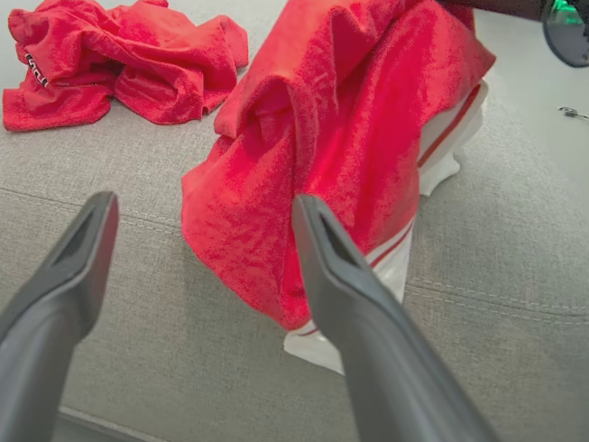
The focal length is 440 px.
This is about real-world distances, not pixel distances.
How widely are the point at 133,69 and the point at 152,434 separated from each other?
30.1 centimetres

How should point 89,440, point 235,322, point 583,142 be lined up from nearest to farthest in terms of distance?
point 235,322 → point 89,440 → point 583,142

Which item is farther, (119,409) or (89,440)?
(89,440)

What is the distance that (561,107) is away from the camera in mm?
1650

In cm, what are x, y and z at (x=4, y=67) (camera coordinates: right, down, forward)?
(-44.6, -23.9, 59.7)

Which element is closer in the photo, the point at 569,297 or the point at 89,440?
the point at 569,297

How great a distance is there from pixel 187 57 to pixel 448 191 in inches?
8.15

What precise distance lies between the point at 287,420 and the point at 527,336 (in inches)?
6.20

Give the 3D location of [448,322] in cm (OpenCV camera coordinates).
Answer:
(8.8, 5.8, 28.8)

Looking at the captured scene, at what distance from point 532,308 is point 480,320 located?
0.032 metres

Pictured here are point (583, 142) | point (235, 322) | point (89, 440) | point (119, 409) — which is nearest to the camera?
point (235, 322)

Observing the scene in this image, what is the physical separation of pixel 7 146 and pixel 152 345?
18.1 centimetres

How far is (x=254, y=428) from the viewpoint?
1.092 ft

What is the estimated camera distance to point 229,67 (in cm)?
34.7

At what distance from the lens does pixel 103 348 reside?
0.308 meters

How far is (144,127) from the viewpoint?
0.319 m

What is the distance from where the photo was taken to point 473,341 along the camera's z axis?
29.1 centimetres

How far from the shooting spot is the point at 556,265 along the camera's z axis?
0.311 metres

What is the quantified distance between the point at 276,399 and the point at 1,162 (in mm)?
254

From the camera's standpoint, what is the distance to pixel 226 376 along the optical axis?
307 mm

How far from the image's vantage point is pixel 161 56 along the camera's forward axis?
0.311 meters

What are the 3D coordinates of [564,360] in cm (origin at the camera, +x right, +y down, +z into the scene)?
(15.5, 8.1, 30.1)

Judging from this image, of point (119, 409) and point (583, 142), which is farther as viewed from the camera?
point (583, 142)
